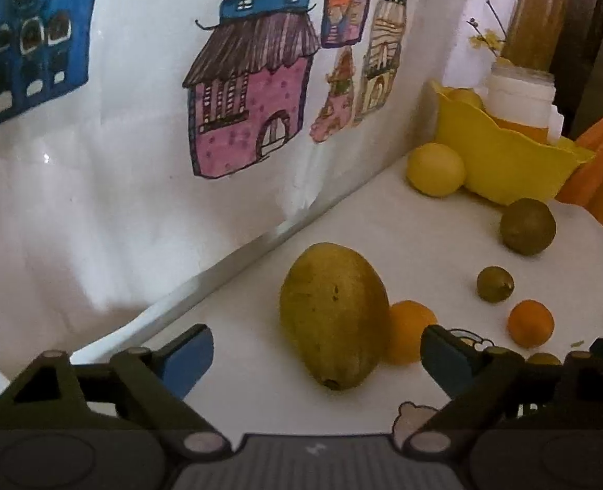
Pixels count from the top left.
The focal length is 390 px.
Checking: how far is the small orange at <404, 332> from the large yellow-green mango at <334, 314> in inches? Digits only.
1.9
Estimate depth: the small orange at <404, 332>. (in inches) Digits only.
7.4
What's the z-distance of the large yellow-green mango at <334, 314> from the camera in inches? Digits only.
6.4
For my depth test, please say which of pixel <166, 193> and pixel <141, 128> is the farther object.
pixel <166, 193>
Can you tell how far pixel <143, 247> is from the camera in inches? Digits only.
5.3
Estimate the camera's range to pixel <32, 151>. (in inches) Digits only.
3.4
